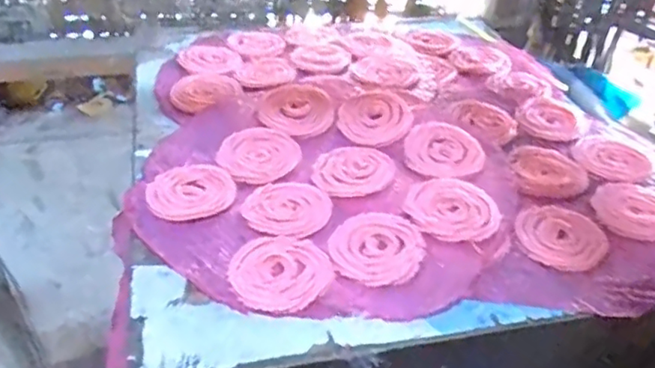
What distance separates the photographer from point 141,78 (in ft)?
2.338

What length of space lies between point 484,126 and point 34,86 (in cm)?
76.4

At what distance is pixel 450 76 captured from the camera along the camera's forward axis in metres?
0.761

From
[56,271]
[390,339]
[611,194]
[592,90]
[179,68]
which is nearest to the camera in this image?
[390,339]

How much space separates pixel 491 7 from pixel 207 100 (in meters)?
0.706

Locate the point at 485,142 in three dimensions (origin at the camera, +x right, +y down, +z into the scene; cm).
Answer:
(16.7, -4.4, 63.1)

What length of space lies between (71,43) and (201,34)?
319mm

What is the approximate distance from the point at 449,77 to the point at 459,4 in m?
0.472

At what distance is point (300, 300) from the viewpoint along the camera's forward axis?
17.78 inches

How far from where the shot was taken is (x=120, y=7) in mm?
1053

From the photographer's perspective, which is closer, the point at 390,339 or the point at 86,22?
the point at 390,339

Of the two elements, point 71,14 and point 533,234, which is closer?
point 533,234

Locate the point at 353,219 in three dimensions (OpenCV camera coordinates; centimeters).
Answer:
(2.3, 3.1, 52.2)

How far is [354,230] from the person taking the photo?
1.689 ft

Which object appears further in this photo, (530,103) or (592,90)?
(592,90)

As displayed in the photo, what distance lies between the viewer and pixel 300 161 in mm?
601

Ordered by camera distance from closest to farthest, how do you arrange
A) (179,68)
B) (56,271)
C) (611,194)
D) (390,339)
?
(390,339) < (611,194) < (179,68) < (56,271)

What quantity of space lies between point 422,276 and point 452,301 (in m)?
0.031

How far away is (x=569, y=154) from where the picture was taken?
24.76 inches

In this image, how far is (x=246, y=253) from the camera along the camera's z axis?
48.5cm

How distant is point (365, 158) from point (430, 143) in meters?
0.073

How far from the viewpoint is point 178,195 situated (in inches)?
21.20

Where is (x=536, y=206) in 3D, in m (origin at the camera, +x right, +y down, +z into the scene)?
(0.191, 0.021, 0.544)
